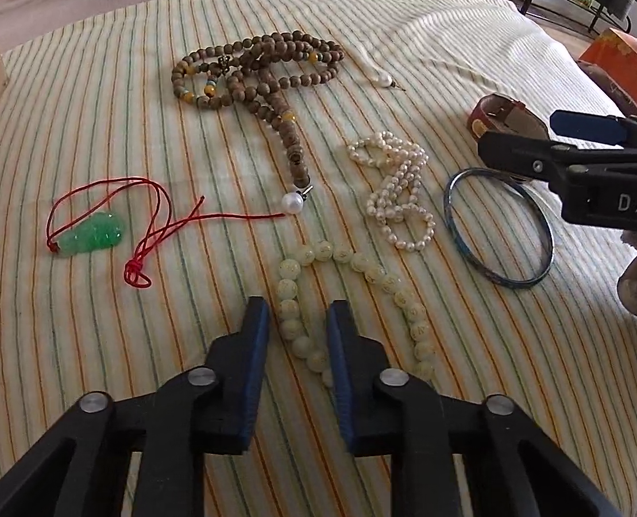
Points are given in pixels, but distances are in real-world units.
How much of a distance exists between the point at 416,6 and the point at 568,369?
33.6 cm

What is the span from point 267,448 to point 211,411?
4.2 centimetres

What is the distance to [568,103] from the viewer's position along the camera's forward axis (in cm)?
24.9

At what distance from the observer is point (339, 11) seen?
9.45 inches

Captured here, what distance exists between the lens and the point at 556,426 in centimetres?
11.6

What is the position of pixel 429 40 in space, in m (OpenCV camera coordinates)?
(0.095, -0.175, 0.239)

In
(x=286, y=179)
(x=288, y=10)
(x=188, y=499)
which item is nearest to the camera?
(x=188, y=499)

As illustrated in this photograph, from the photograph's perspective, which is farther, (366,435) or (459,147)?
(459,147)

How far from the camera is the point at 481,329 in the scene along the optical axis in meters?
0.133

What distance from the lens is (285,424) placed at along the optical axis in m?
0.106

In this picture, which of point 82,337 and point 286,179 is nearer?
point 82,337

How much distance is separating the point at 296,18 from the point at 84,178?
0.644 ft

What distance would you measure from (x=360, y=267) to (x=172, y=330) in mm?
73

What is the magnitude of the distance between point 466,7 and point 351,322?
40.4 centimetres

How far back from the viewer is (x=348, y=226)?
14.5cm

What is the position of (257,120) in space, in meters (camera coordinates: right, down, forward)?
(-0.030, -0.068, 0.164)

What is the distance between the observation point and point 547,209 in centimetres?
17.4

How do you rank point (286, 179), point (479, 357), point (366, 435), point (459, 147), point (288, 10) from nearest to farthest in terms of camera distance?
point (366, 435), point (479, 357), point (286, 179), point (459, 147), point (288, 10)

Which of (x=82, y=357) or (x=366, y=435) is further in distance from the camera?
(x=82, y=357)

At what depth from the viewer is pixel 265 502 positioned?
0.093 meters

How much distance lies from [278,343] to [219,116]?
115 mm

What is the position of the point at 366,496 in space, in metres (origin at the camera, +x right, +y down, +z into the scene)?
(0.017, 0.080, 0.098)

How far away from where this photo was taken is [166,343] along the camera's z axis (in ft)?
0.363
